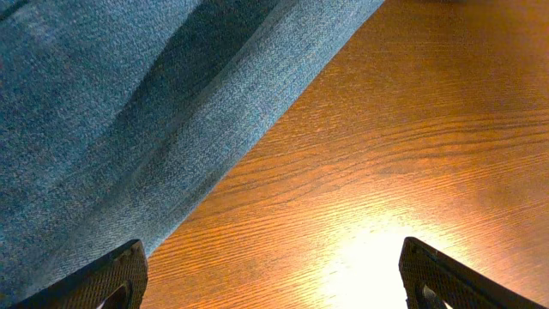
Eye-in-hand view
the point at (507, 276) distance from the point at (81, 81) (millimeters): 402
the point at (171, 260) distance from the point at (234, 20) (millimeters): 162
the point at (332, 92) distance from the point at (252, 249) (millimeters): 134
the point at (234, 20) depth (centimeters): 18.5
